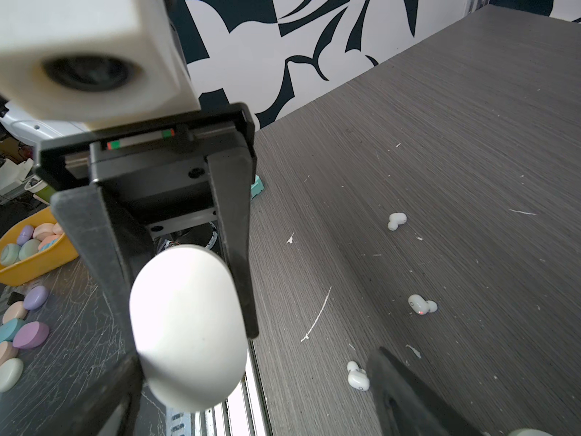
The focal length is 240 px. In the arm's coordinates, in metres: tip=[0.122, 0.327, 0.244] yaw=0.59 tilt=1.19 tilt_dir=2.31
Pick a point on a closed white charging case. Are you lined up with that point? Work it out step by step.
Closed white charging case: at (185, 302)
Spot straight below the gripper: (255, 360)
Gap right in the picture ~ -0.017 m
Gap up in the picture ~ 0.015 m
Picture right, in the arm's axes = (cos(yaw), sin(yaw)) = (cos(0.59), sin(0.59)) = (0.831, 0.556)
Picture up, in the arm's axes = (-sin(yaw), cos(yaw)) = (-0.556, 0.831)
Move = gap right * picture right + gap up * picture up = -0.017 * (0.831, 0.556) + 0.015 * (-0.556, 0.831) = (-0.022, 0.003) m
Target = tip + move = (0.122, 0.327) + (-0.022, 0.003) = (0.100, 0.330) m
Length of the move = sqrt((-0.022)**2 + 0.003**2) = 0.022 m
Lined up (within 0.02 m)? 0.022 >= 0.02, so no
